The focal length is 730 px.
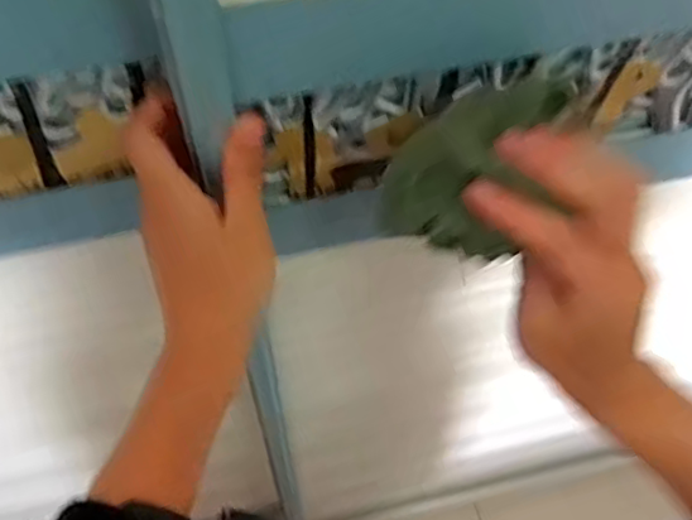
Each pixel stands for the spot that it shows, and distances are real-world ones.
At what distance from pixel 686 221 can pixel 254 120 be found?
3.226ft

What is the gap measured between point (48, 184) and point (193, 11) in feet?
0.580

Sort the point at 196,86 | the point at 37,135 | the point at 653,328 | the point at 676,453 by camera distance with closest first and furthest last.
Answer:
the point at 196,86 < the point at 676,453 < the point at 37,135 < the point at 653,328

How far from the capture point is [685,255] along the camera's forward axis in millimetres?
1152

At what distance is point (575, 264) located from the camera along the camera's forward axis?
30.0 cm

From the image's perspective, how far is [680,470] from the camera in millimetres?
336

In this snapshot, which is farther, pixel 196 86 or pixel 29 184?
pixel 29 184

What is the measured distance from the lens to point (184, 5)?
266 mm

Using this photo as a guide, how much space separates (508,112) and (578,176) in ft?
0.134

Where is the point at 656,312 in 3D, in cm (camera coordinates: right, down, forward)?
(51.8, 8.8, 122.4)

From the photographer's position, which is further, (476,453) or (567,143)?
(476,453)

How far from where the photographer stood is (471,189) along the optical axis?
29.7cm

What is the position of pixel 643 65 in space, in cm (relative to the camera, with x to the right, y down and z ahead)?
(15.4, -10.1, 37.9)

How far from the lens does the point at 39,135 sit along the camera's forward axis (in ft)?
1.221

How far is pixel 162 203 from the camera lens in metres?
0.335

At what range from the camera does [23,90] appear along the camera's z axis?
346mm

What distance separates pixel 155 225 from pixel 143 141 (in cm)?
3.9

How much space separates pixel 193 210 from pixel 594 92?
217 mm

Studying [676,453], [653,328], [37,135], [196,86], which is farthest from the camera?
[653,328]

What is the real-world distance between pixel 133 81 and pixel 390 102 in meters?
0.126

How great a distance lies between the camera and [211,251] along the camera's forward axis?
33.4cm

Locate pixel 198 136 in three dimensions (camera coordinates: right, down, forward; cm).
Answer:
(-6.6, -5.5, 32.8)
